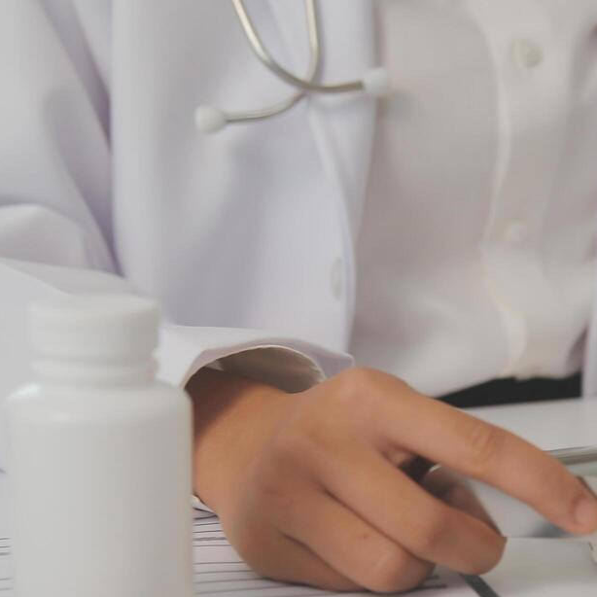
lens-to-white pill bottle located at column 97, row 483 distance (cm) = 53.1
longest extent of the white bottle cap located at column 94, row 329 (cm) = 3.3
